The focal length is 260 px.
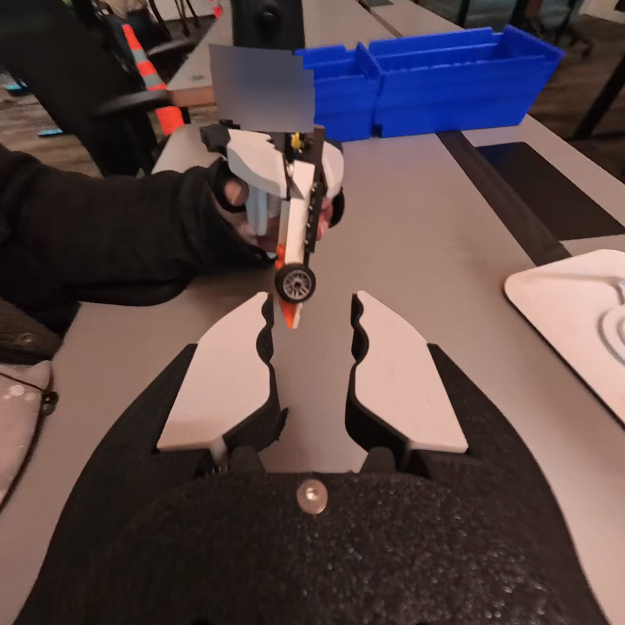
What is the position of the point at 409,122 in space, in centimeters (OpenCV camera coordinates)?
(18.2, -35.9, 49.6)

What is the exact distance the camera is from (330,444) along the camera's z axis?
0.22m

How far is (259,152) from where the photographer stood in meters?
0.14

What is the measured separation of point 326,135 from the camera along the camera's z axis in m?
0.51

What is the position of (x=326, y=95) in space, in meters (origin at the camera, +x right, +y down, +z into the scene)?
(0.024, -0.370, 0.448)

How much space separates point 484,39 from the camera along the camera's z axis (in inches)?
21.55

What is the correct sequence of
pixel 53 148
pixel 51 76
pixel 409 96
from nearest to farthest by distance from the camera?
pixel 409 96 → pixel 51 76 → pixel 53 148

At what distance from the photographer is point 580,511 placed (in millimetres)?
183

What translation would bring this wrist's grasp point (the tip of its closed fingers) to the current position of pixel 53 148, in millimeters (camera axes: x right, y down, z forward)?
(-2395, -1506, 2284)

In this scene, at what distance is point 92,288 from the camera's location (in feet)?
1.05

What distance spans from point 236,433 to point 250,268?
0.977ft

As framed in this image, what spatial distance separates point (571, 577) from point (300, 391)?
212 millimetres

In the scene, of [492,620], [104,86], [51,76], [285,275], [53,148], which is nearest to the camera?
[492,620]

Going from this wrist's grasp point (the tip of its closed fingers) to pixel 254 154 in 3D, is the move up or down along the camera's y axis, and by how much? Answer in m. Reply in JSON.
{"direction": "up", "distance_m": 0.074}

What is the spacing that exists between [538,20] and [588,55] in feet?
2.43

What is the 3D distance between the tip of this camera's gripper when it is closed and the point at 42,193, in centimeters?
34.1

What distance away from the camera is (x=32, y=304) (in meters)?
0.29

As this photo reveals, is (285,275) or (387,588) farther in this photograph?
(285,275)

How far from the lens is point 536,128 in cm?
49.5

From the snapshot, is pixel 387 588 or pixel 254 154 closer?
pixel 387 588

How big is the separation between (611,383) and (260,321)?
0.31 metres

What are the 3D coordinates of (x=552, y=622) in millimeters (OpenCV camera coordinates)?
(34, 43, 37)

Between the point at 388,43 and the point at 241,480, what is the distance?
795 millimetres

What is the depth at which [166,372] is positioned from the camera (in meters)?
0.08

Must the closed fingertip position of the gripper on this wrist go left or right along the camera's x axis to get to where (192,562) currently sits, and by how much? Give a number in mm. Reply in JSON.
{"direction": "left", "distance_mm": 19}

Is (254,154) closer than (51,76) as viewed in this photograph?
Yes

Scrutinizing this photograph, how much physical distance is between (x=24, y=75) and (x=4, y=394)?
0.88 meters
